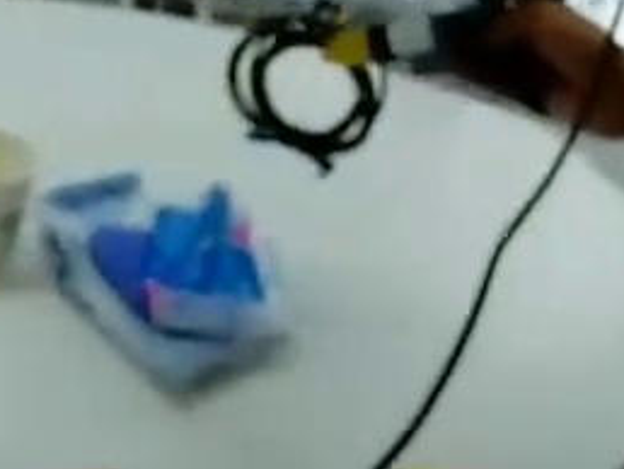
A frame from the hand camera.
Prompt: Please tell me whether the point at (475, 39) or the point at (262, 308) is farther from the camera.
Response: point at (262, 308)

Prompt: whats closer to the camera the point at (463, 421) or the point at (598, 361)
Response: point at (463, 421)

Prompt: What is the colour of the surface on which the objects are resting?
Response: White or pale grey

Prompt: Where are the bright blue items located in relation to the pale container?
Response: Inside the pale container

Prompt: Compute the depth of the point seen at (165, 271) in camera coordinates. (Unit: centimetres) No need to be exact. Digits only.
Response: 35

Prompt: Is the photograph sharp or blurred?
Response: It is blurred

Prompt: Distance of the point seen at (165, 271) relative to the point at (310, 431)? (Unit: centimetres) No need to be exact. Digits only.
Response: 15

